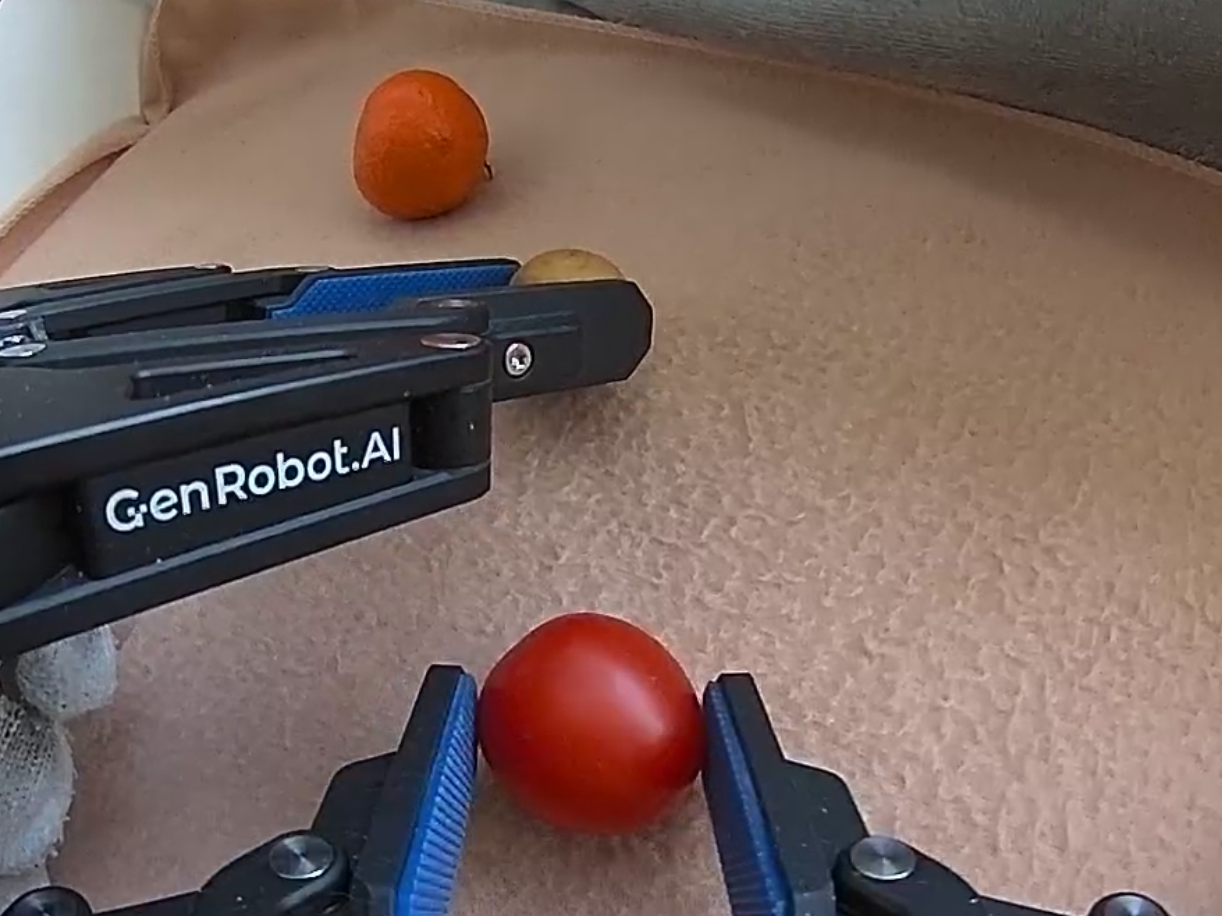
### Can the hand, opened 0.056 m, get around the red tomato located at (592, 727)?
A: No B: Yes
B

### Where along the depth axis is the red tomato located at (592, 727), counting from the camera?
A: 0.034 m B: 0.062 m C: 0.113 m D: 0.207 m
C

